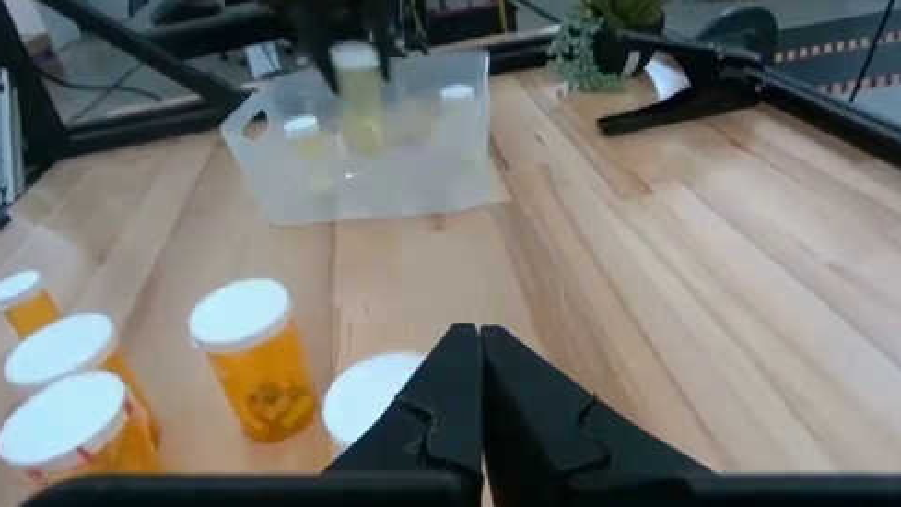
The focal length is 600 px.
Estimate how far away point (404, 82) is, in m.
0.530
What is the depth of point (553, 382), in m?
0.080
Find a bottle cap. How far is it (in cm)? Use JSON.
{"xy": [69, 419], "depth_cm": 22.0}
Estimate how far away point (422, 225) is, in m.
0.436
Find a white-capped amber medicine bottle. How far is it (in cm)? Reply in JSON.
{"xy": [244, 332], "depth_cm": 25.1}
